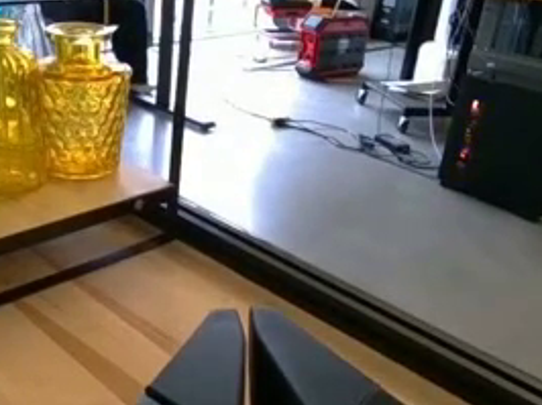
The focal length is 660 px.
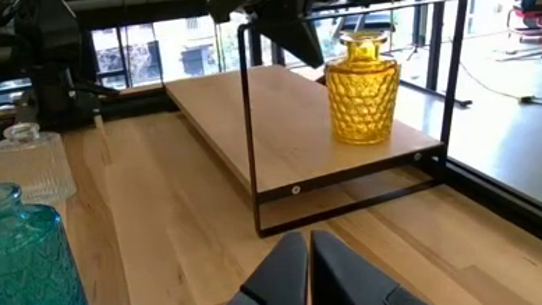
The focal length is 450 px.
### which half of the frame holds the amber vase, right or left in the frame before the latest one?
Left

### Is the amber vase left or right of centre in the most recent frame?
Right

